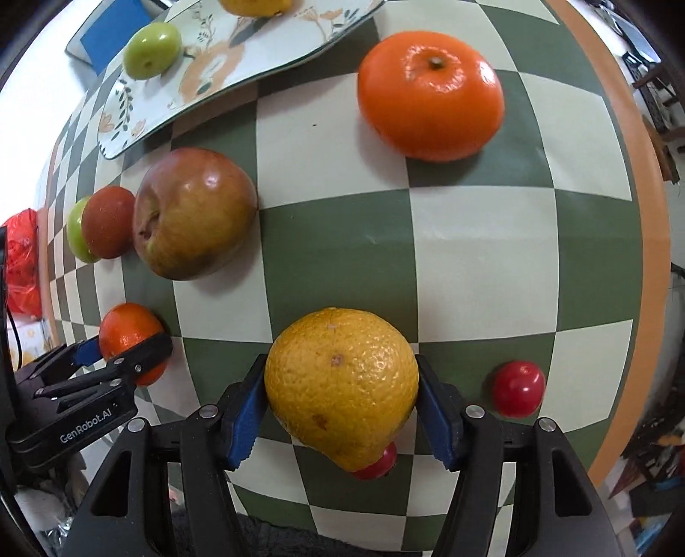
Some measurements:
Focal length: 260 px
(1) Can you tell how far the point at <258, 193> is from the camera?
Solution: Roughly 0.133 metres.
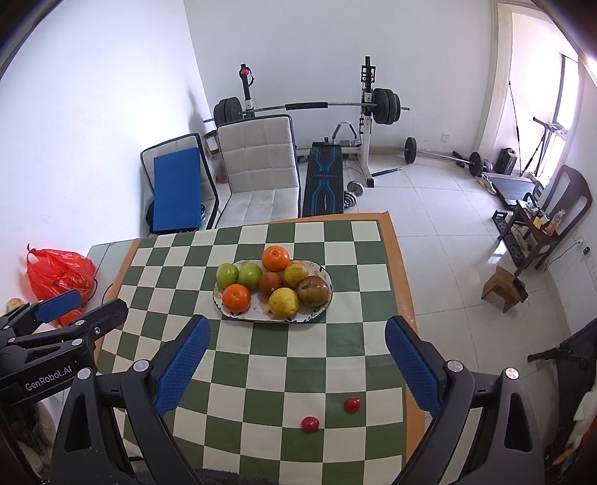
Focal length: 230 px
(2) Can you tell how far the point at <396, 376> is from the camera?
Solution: Roughly 0.380 metres.
